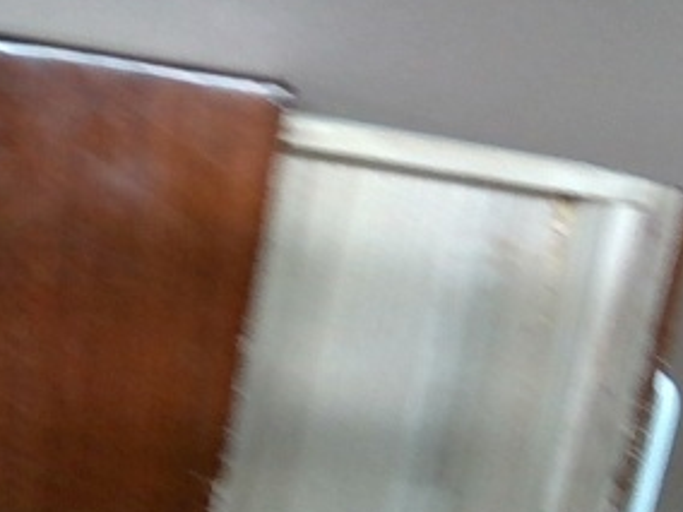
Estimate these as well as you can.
Next, the distance between the drawer seen at <426, 443> and the spot at <66, 109>.

23.2 centimeters

Say which is nearer to the lens: the spot at <321, 92> or the drawer seen at <426, 443>.

The drawer seen at <426, 443>

For this image, determine the depth of the spot at <13, 239>.

30.0 centimeters

depth from camera for the spot at <306, 234>

40.3 centimeters

